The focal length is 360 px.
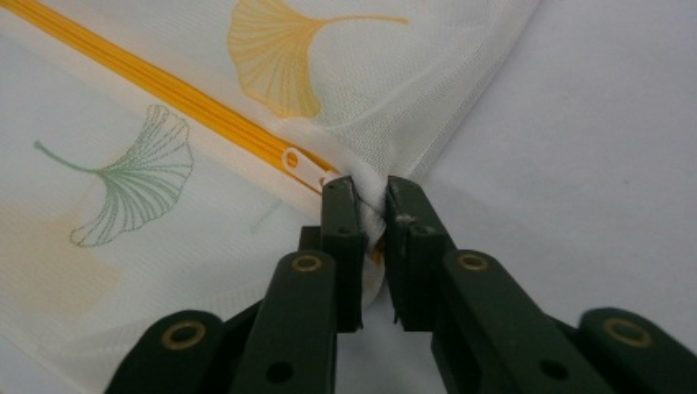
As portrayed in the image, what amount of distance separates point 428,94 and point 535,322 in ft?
0.242

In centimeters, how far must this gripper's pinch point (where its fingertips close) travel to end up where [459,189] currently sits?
2.9

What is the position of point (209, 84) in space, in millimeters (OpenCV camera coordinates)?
(-55, -44, 141)

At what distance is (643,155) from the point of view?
0.112 meters

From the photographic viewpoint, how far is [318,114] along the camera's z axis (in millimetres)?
115

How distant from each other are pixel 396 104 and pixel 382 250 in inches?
1.75

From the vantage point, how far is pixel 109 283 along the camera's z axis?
12.3cm

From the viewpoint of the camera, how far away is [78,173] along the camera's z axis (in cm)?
13.7

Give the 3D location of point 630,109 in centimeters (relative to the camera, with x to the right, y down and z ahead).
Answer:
(9.3, -2.9, 11.6)

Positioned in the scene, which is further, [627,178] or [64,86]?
[64,86]

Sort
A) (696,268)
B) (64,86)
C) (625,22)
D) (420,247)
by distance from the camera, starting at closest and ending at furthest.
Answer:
(420,247), (696,268), (625,22), (64,86)

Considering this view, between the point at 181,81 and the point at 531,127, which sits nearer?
the point at 531,127

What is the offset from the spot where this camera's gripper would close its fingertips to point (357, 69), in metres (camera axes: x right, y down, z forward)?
(-0.006, -0.049, 0.006)

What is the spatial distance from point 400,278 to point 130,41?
0.502ft

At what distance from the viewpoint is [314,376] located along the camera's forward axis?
0.151ft

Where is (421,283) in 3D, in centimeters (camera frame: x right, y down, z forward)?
(1.6, 1.8, 7.6)

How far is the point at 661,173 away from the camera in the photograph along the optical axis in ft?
0.360

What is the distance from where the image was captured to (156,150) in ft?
0.440

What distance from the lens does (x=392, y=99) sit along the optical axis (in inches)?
4.34

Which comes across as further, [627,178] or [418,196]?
[627,178]

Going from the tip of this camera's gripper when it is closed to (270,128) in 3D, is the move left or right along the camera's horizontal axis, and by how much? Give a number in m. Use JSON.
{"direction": "left", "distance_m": 0.034}

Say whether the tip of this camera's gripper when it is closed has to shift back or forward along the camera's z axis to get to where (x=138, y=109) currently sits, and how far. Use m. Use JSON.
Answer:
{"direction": "forward", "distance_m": 0.029}

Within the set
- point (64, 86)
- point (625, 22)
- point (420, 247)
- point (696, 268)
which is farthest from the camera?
point (64, 86)

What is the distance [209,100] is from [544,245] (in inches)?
5.06

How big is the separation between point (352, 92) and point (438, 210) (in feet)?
0.155

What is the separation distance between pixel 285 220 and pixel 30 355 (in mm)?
104

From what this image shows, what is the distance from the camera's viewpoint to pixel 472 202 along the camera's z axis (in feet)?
0.378
